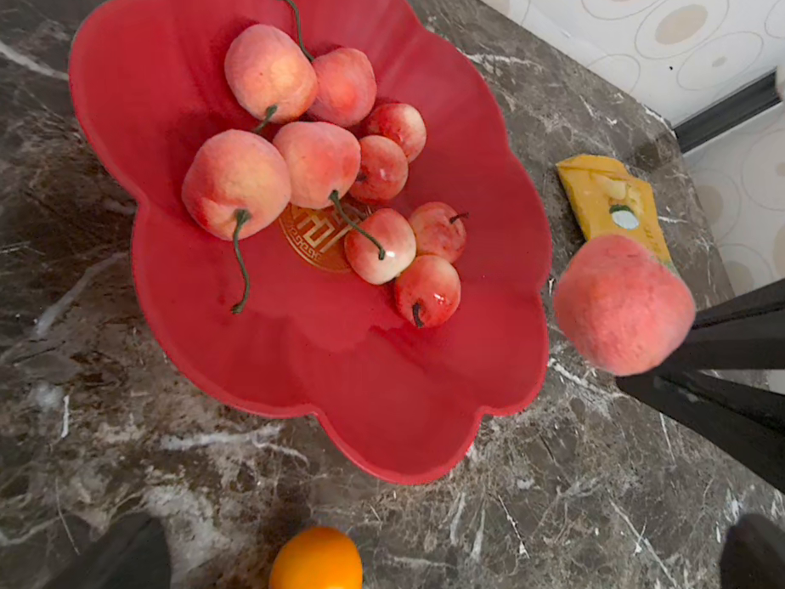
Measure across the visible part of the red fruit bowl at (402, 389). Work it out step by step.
True size ≈ 23.2 cm
Opposite edges: (107, 2), (522, 409)
Size in the image = sqrt((522 - 107)^2 + (409 - 2)^2) = 581 px
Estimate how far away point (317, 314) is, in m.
0.273
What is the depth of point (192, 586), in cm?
19.8
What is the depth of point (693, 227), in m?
0.703
